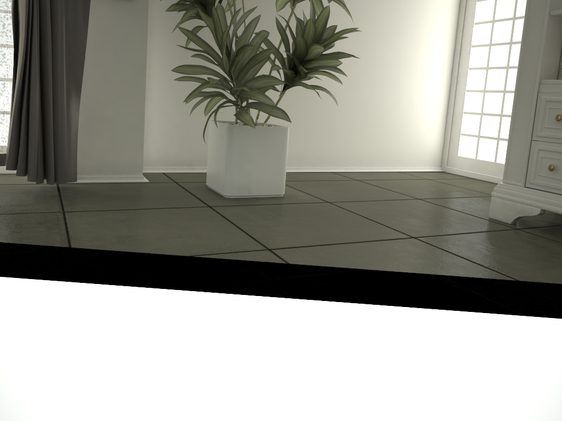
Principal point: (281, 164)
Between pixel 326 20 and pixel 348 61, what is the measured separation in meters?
1.17

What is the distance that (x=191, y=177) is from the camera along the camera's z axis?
9.31 feet

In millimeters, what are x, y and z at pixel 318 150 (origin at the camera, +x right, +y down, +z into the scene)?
(266, -101, 3424)

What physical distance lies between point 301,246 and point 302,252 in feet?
0.21

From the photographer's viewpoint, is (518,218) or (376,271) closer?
(376,271)

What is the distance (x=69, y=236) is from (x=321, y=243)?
837 millimetres

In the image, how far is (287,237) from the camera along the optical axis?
1733 millimetres

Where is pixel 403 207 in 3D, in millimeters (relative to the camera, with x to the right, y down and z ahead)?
(610, 213, 2411)

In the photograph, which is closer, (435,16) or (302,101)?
(302,101)

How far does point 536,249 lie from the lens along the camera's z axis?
1.81 m

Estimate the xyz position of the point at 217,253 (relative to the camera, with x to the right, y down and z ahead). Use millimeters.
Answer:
(-198, 276, 1503)

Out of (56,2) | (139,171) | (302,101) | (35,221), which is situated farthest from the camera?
(302,101)

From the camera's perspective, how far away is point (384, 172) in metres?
3.63

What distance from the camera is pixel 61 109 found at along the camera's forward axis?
2.17 metres

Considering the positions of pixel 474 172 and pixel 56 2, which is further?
pixel 474 172

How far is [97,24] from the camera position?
239cm

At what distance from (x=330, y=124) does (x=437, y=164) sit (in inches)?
42.9

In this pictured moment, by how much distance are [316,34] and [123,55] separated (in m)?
0.99

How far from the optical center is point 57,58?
2120mm

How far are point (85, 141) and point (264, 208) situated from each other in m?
1.01

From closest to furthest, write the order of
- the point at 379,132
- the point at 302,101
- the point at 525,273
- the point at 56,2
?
the point at 525,273, the point at 56,2, the point at 302,101, the point at 379,132

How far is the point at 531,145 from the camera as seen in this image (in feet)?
7.07

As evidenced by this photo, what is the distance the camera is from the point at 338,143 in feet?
11.4
